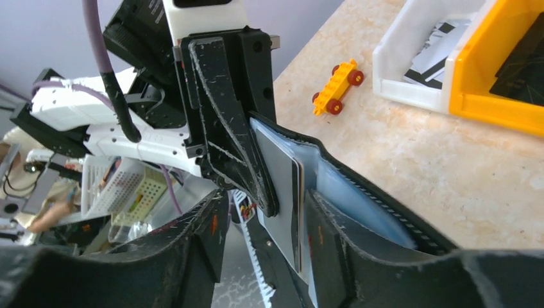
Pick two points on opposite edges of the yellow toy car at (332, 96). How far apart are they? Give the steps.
Physical size ≈ 11.3 cm
Edge pixels: (319, 115), (356, 63)
Size in pixels = √((356 − 319)² + (115 − 63)²) = 64 px
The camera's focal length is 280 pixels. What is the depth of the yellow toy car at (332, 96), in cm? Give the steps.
Distance = focal length × physical size / size in pixels = 280 × 11.3 / 64 = 49.4 cm
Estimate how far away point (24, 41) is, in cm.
56.1
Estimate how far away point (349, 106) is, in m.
0.50
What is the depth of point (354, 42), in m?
0.56
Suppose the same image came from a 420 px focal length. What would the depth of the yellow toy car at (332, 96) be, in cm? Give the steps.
Distance = focal length × physical size / size in pixels = 420 × 11.3 / 64 = 74.2 cm
